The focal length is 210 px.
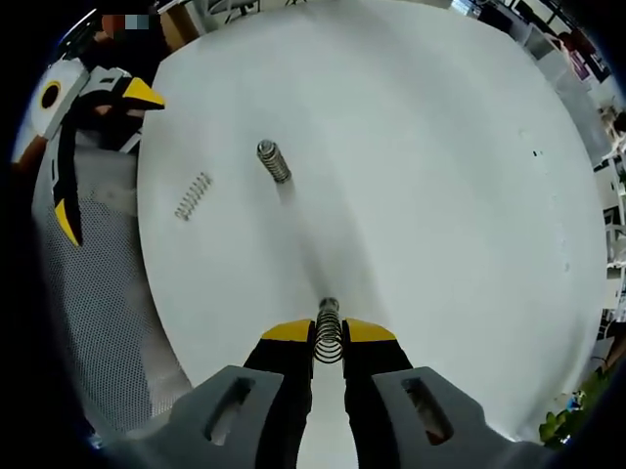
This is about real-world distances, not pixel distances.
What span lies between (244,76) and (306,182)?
18.4 centimetres

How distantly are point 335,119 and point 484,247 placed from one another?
204 millimetres

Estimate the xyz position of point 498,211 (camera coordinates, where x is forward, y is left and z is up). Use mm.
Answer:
(172, -201, 22)

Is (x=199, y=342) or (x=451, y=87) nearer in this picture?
(x=199, y=342)

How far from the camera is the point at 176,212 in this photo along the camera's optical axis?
0.183m

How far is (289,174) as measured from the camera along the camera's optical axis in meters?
0.177

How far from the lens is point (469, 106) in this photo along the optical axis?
0.624ft

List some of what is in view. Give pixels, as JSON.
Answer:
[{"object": "held spring", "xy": [330, 342]}]

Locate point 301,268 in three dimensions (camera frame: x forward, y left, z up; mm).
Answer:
(172, 16, -31)

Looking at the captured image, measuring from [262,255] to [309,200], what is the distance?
0.206 ft

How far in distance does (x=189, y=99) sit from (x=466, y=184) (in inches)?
14.43

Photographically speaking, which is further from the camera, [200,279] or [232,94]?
[232,94]

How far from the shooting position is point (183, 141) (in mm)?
194

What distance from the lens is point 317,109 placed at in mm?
191

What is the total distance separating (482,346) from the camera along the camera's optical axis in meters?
0.154

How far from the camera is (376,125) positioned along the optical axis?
187 millimetres

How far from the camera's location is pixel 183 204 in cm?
18.3
